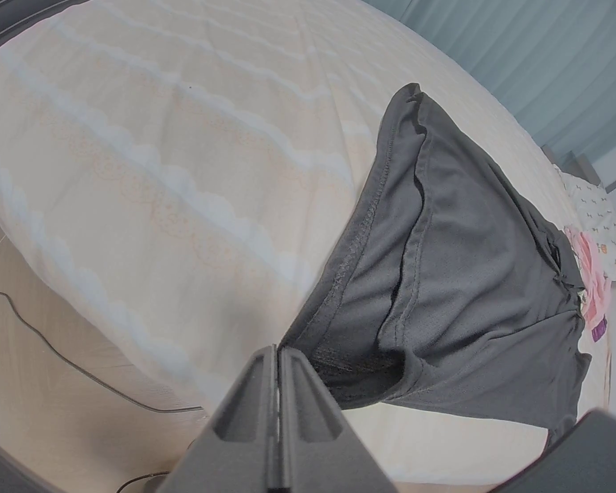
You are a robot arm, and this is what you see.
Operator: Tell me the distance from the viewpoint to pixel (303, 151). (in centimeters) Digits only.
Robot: 16.3
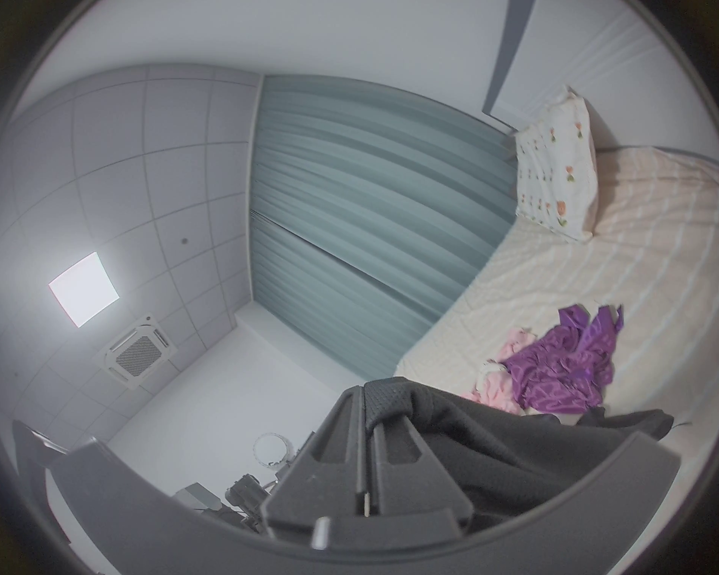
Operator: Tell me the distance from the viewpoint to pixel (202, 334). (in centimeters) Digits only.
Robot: 254.6
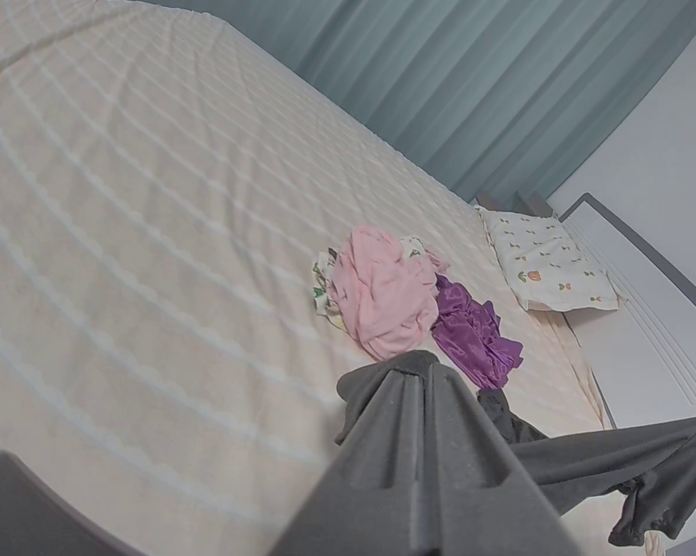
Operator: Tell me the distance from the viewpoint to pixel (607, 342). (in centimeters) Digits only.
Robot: 77.2
